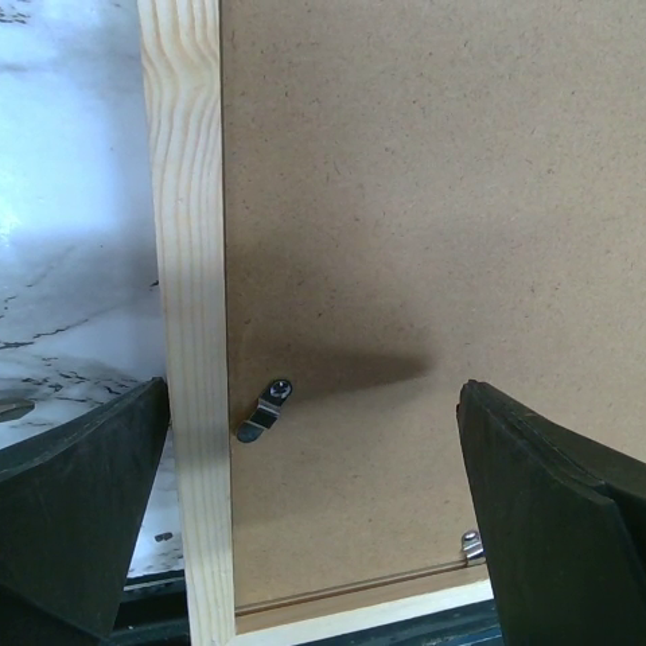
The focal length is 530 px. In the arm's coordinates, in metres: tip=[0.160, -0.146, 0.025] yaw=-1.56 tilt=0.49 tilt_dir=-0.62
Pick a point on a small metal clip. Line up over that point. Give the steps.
Small metal clip: at (276, 393)
Going straight down, the gripper lands at: (308, 379)
Error right in the image ~ -0.010 m
Error up in the image ~ -0.003 m
Image right, in the arm's axes = (cos(yaw), sin(yaw)) = (cos(-1.56), sin(-1.56)) = (0.011, -1.000)
Image up, in the arm's axes = (-sin(yaw), cos(yaw)) = (1.000, 0.011)
Move = error right * image right + error up * image up = -0.010 * (0.011, -1.000) + (-0.003) * (1.000, 0.011) = (-0.003, 0.010) m
New position = tip + move = (0.160, -0.146) + (-0.003, 0.010) = (0.157, -0.136) m
Length of the move = sqrt((-0.003)**2 + 0.010**2) = 0.010 m
Already lined up (within 0.02 m)? 0.010 < 0.02, so yes
